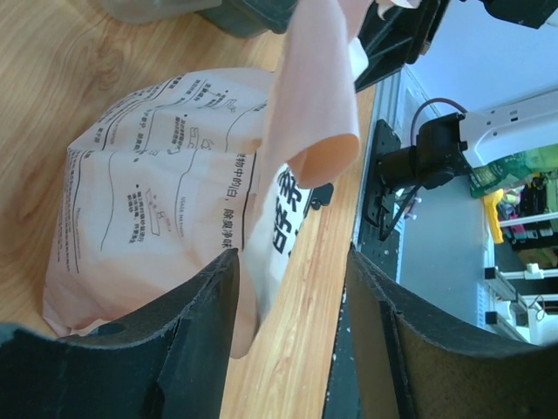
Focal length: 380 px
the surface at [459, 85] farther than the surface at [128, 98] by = 525 mm
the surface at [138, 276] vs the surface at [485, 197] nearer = The surface at [138, 276]
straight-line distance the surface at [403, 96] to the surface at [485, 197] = 415 mm
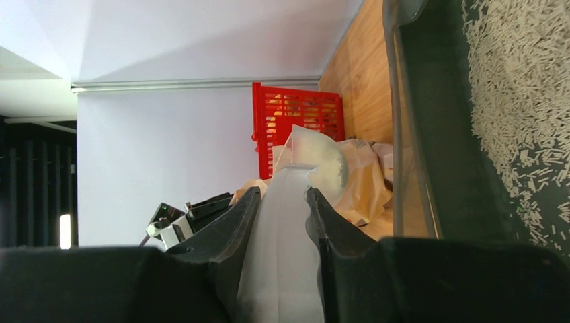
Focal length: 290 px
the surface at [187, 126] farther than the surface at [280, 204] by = 1001 mm
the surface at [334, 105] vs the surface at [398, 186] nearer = The surface at [398, 186]
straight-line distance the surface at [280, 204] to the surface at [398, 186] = 175 mm
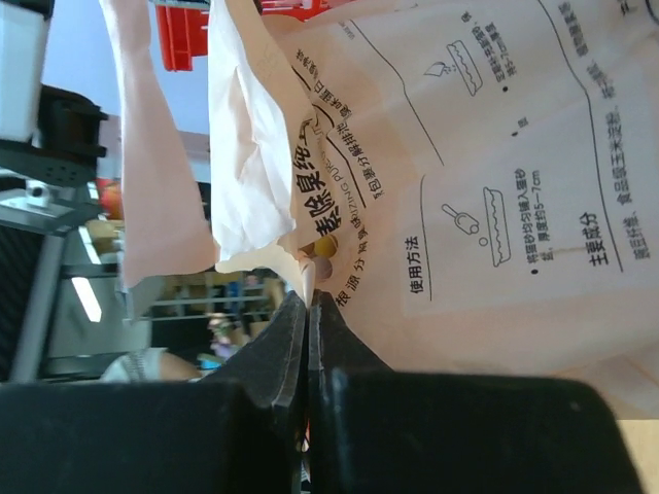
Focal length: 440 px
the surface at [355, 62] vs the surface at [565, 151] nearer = The surface at [565, 151]
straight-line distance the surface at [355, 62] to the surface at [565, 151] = 85 mm
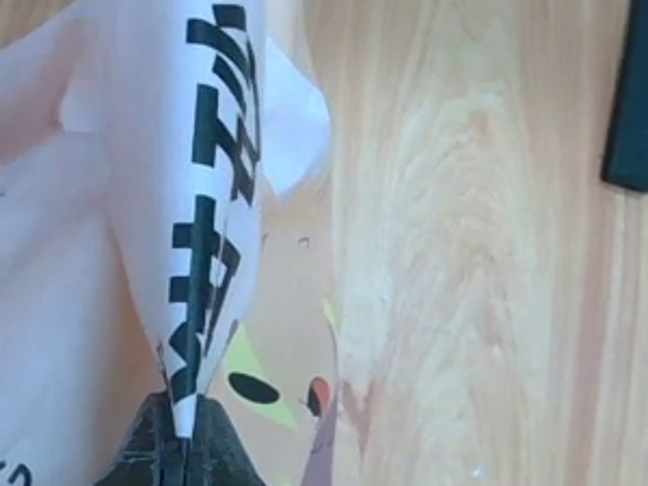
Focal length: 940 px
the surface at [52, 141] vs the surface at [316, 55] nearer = The surface at [52, 141]
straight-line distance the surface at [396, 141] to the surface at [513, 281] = 62 mm
